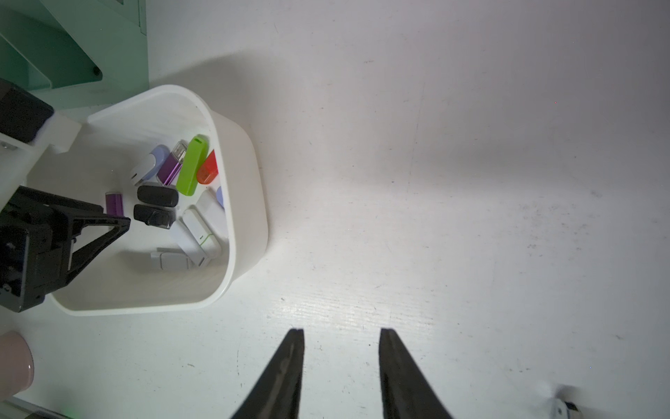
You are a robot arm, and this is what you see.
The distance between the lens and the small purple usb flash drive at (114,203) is 10.8 inches.
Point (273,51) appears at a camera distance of 8.7 inches.
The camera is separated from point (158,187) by 10.3 inches.
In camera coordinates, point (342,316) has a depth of 8.6 inches.
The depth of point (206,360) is 10.5 inches.
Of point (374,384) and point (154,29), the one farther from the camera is point (154,29).
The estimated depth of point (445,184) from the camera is 7.4 inches.
